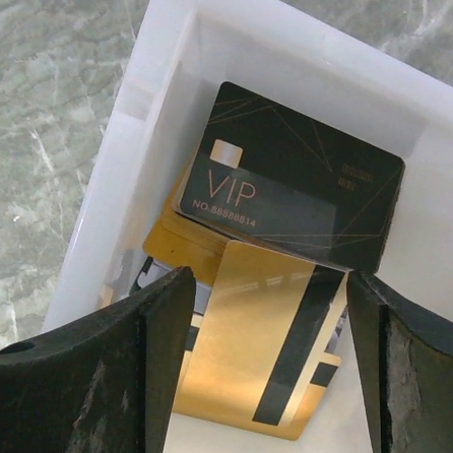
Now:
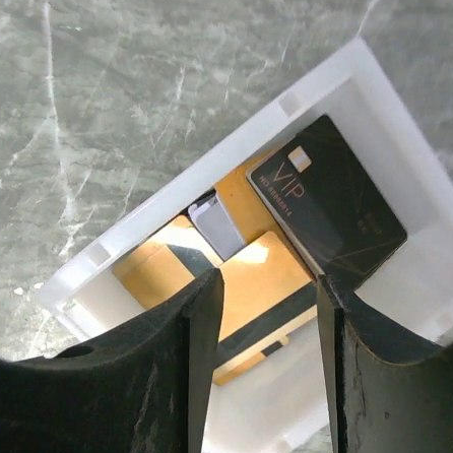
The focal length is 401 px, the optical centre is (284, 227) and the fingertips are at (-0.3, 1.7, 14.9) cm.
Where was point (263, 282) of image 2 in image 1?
[265, 309]
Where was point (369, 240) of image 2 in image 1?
[362, 193]
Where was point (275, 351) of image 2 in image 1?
[333, 378]
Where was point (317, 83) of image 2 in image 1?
[155, 53]
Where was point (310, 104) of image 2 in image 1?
[165, 85]
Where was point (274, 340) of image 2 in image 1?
[317, 363]
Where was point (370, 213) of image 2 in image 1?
[345, 163]
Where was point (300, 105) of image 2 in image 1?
[151, 95]
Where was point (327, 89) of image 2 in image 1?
[176, 52]
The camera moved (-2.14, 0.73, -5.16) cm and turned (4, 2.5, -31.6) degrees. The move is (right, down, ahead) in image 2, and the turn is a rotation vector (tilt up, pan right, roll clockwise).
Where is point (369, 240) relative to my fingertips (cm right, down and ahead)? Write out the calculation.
In image 1: (362, 193)
Lens distortion: small
Corrected for the turn = (362, 193) rotated by (-4, -2.5, 31.6) degrees = (344, 261)
Disparity in x = 344 − 369 = -25 px
Pixels from centre = 344 − 284 = 60 px
Depth = (focal length × move right − pixels from centre × move ahead) / disparity = (401 × (-2.14) − 60 × (-5.16)) / (-25) = (-858.14 − (-309.6)) / (-25) = -548.54 / (-25) = 21.9 cm
Right of the camera = (x − centre x) × depth / focal length = (369 − 284) × 21.9 / 401 = 4.6 cm
Down from the camera = (y − centre y) × depth / focal length = (240 − 227) × 21.9 / 401 = 0.7 cm
From the fingertips = (right, down, depth) − fingertips = (4.6, 0.7, 21.9) − (-0.3, 1.7, 14.9) = (4.9, -1.0, 7.0) cm
Would closing now pinch that exact spot? no
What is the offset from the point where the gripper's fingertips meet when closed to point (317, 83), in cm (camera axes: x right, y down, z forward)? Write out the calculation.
In image 1: (155, 53)
Lens distortion: small
Corrected for the turn = (155, 53) rotated by (-4, -2.5, 31.6) degrees = (242, 38)
Disparity in x = 242 − 317 = -75 px
Pixels from centre = 242 − 284 = -42 px
Depth = (focal length × move right − pixels from centre × move ahead) / disparity = (401 × (-2.14) − (-42) × (-5.16)) / (-75) = (-858.14 − 216.72) / (-75) = -1074.86 / (-75) = 14.3 cm
Right of the camera = (x − centre x) × depth / focal length = (317 − 284) × 14.3 / 401 = 1.2 cm
Down from the camera = (y − centre y) × depth / focal length = (83 − 227) × 14.3 / 401 = -5.1 cm
From the fingertips = (right, down, depth) − fingertips = (1.2, -5.1, 14.3) − (-0.3, 1.7, 14.9) = (1.5, -6.8, -0.6) cm
Would closing now pinch that exact spot? no
